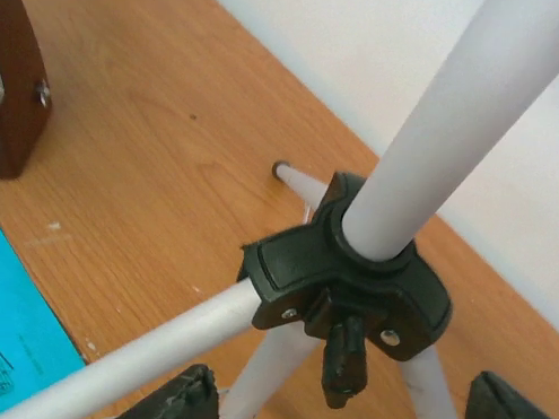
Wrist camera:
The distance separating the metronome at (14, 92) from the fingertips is 13.5 in.
